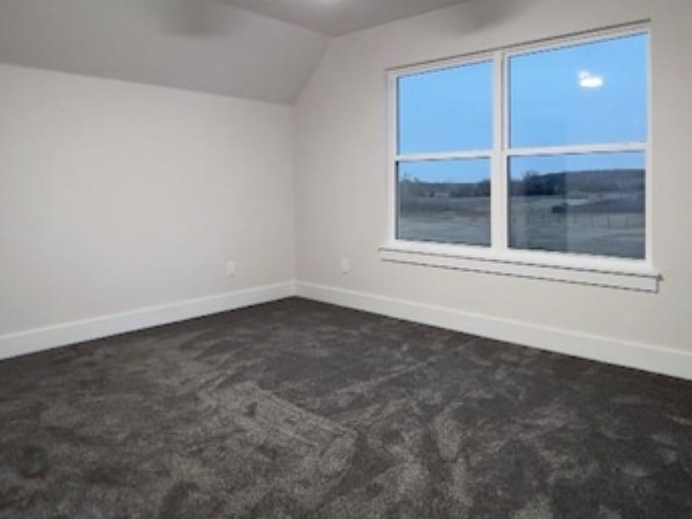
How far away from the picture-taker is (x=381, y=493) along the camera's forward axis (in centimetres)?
226

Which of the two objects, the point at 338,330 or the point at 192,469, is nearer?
the point at 192,469

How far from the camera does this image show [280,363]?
12.4 feet

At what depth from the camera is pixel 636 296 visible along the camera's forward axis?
3524 mm

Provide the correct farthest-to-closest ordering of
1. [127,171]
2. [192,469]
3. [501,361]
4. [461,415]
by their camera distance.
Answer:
[127,171] > [501,361] > [461,415] > [192,469]

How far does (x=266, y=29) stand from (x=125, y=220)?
1977mm

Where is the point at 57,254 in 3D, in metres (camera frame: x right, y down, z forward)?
(-2.16, -0.07, 4.15)

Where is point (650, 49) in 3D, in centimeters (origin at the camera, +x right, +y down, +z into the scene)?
(193, -134, 329)

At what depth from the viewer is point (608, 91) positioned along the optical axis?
3589 mm

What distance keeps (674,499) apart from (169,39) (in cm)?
415

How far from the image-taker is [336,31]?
4760 millimetres

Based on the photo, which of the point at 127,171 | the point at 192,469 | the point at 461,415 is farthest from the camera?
the point at 127,171

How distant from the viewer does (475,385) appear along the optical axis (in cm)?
336

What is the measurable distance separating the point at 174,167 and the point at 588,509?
12.9 ft

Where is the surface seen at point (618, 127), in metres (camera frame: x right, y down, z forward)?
(1.83, -0.90, 3.55)

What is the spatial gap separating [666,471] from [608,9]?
8.92 ft

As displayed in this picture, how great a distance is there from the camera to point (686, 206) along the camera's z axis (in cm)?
327

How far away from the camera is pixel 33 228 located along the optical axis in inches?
157

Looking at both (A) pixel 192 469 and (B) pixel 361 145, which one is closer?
(A) pixel 192 469

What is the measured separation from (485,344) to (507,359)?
0.31m

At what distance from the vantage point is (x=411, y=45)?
4439 millimetres

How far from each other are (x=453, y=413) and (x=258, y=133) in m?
3.41
